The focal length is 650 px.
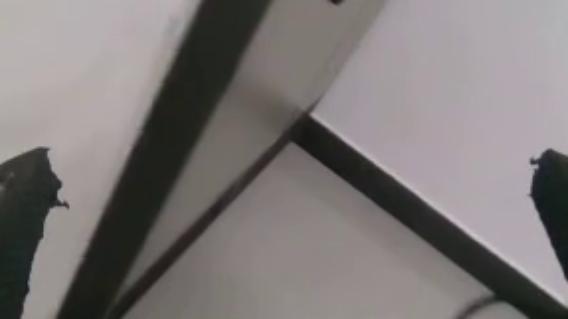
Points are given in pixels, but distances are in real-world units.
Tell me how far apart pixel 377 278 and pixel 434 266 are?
0.175 metres

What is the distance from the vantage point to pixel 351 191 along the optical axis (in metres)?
1.300

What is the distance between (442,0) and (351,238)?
44.7 centimetres

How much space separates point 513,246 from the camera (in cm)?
124.4

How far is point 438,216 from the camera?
126.1 centimetres

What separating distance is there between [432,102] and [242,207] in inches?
15.30

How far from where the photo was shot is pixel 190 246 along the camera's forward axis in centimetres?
96.6

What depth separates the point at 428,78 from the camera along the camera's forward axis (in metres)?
1.151

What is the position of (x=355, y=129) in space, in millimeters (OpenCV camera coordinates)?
(132, -55, 1239)

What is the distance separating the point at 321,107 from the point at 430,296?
0.413 m

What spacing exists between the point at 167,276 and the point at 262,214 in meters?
0.245

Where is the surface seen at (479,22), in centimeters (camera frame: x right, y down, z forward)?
(31.8, -22.3, 108.1)

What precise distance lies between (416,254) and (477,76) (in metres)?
0.373

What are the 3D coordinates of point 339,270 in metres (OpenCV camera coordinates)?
(0.095, 0.197, 1.132)

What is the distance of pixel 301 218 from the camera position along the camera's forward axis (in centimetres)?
116.9

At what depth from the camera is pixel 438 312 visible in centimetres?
120.0

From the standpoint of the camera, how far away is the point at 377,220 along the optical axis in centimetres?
128.2

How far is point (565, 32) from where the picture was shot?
1.047m
